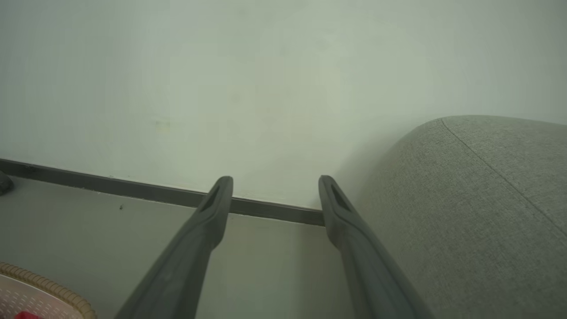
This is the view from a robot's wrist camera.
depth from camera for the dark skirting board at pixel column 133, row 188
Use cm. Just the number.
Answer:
47.6
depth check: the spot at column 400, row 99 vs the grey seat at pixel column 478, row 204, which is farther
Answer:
spot at column 400, row 99
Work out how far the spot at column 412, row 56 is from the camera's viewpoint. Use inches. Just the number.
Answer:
10.9
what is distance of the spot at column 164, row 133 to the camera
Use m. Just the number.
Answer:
0.389
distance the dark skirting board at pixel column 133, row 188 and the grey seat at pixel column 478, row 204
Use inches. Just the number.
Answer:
22.9
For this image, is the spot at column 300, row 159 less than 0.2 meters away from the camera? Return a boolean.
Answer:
False
